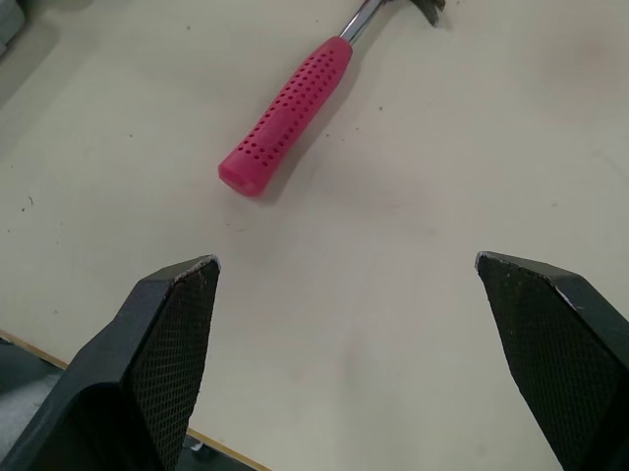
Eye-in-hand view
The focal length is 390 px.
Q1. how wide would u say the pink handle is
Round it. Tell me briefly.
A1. The pink handle has a width of 2 cm.

